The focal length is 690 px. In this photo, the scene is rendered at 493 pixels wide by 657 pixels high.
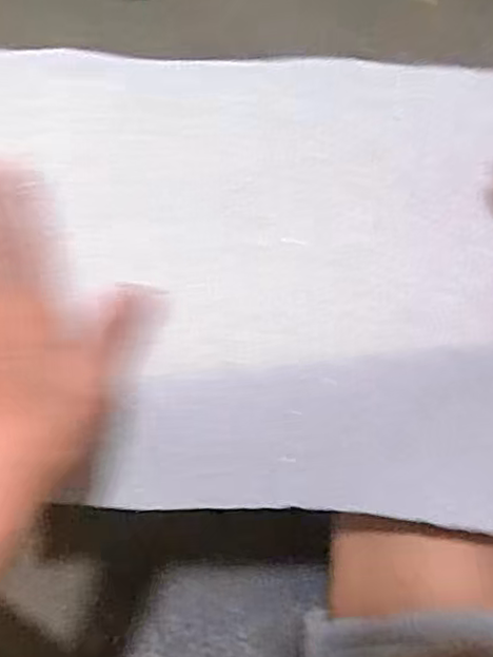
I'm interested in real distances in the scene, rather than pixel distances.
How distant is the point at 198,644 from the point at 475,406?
484 mm

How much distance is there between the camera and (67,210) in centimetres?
36.1

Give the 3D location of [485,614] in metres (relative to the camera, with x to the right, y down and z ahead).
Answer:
(0.150, 0.179, 0.426)

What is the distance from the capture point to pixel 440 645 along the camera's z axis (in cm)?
42.9

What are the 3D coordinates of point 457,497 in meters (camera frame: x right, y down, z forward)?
(0.124, 0.100, 0.408)

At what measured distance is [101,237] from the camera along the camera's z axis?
1.196 ft

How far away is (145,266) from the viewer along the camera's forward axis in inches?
14.60

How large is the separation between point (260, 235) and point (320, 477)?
144mm

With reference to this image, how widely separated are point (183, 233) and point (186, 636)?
1.731 ft

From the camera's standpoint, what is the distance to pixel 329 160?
1.234 feet

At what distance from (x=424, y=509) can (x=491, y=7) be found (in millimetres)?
1152

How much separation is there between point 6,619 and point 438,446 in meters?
0.538

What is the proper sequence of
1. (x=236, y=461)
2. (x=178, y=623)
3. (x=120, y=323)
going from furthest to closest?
1. (x=178, y=623)
2. (x=236, y=461)
3. (x=120, y=323)

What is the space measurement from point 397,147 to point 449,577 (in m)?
0.265

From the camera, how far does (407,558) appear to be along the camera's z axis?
1.508 ft

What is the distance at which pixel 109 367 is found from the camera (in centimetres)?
36.0

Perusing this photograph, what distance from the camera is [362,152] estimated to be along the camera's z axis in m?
0.375

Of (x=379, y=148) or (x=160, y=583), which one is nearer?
(x=379, y=148)

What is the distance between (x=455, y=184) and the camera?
1.225ft

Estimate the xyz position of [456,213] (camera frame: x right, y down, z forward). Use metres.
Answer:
(0.106, -0.056, 0.375)

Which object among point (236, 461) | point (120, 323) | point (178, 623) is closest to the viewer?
point (120, 323)

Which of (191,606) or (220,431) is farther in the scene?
(191,606)
